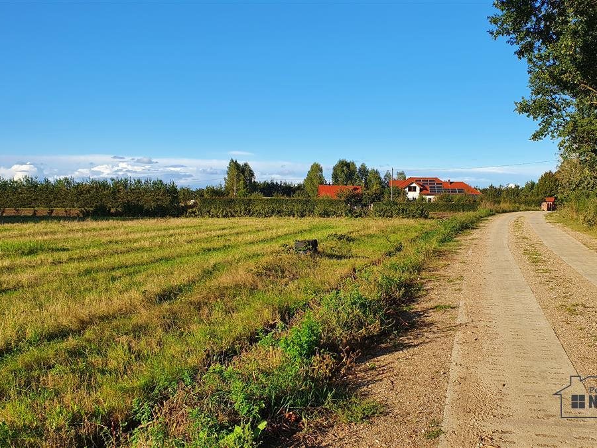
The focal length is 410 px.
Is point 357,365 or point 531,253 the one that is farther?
point 531,253

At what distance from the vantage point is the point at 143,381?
4.45m

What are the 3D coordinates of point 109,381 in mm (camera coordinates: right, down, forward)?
(-2025, 1687, 4550)

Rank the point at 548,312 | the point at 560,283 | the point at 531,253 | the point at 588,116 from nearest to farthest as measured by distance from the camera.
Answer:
the point at 548,312, the point at 560,283, the point at 531,253, the point at 588,116

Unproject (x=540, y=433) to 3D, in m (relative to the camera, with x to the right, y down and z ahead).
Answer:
(1.93, 1.66, 3.21)

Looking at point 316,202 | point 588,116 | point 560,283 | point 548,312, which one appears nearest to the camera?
point 548,312

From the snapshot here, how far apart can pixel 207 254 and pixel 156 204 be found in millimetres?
35105

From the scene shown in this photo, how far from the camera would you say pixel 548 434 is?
126 inches

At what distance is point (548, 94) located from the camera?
2140 cm

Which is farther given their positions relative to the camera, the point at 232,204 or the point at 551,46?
the point at 232,204

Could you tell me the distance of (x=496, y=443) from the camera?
3121 mm

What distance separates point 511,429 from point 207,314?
5.12m

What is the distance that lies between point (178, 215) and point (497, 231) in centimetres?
3479

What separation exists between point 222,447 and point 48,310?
5883 millimetres

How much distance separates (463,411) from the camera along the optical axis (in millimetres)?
3628

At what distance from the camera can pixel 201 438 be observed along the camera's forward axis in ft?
10.1

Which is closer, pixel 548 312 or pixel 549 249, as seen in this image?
pixel 548 312

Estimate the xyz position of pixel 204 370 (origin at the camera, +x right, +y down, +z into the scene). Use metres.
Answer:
(-1.07, 1.69, 4.82)

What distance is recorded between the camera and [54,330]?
655 cm

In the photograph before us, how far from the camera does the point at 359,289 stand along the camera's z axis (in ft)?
25.5

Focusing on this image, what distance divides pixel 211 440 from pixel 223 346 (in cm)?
244

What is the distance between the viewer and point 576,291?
803 cm

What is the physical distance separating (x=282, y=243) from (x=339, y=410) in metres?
14.8
